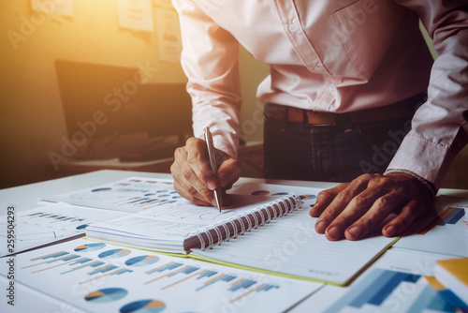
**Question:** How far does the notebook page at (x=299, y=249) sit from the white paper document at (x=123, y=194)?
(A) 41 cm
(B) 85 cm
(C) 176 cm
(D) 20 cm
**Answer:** (A)

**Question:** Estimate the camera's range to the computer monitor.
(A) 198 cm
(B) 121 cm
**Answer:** (A)

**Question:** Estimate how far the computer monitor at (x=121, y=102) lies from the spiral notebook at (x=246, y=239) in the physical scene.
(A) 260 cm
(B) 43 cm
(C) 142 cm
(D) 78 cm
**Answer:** (C)

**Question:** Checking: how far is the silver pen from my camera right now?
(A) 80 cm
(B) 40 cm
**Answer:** (A)

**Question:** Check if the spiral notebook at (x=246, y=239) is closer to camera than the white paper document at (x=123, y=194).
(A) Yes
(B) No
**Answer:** (A)

